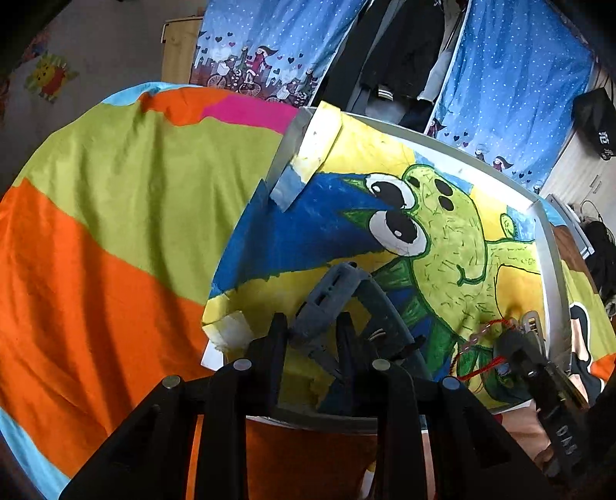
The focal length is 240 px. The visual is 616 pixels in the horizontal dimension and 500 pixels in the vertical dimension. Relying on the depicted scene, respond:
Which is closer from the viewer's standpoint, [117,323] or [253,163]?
[117,323]

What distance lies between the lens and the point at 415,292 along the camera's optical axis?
0.164 m

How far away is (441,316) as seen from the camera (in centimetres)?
15.8

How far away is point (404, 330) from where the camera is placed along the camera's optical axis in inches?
4.81

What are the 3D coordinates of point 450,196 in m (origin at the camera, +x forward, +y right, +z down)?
(0.211, 0.149, -0.066)

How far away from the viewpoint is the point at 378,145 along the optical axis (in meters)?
0.207

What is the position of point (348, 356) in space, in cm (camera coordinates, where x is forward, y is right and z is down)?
(8.3, 1.5, 3.7)

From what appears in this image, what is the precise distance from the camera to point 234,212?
0.186m

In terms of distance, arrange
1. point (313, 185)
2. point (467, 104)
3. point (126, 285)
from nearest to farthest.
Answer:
point (126, 285) → point (313, 185) → point (467, 104)

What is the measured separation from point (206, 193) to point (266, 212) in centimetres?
8.5

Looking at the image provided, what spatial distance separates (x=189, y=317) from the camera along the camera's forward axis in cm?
13.6

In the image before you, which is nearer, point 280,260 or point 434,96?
point 280,260

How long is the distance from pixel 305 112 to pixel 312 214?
0.319 feet

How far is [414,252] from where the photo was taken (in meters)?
0.178

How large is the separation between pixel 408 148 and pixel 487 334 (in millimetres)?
198

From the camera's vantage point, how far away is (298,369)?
132 millimetres

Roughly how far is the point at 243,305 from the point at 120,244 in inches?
4.84

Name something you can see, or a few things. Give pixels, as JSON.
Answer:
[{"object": "curved band", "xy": [389, 315]}]
